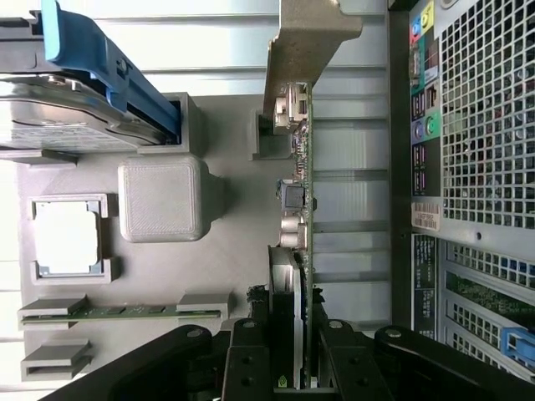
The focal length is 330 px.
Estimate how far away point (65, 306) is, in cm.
22.8
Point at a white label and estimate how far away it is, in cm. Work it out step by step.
Position in the image: (426, 213)
Edges: (424, 228), (426, 203)
Apparent span = √((426 − 424)² + (228 − 203)²) = 25 px
True span ≈ 1.7 cm
Distance = focal length × true span / apparent span = 330 × 1.7 / 25 = 22.4 cm
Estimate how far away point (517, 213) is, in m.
0.141
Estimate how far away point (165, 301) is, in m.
0.250
